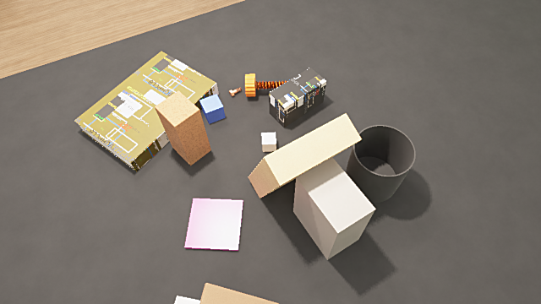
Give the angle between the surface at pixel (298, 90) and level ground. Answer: 0 deg
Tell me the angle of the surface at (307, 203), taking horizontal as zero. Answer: 90 deg
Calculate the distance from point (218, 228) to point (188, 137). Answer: 6.6 inches
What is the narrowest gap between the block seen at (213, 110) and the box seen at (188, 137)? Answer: 1.5 inches
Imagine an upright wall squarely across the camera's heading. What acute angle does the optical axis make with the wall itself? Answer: 32 deg
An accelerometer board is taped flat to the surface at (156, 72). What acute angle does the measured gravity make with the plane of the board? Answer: 90 deg
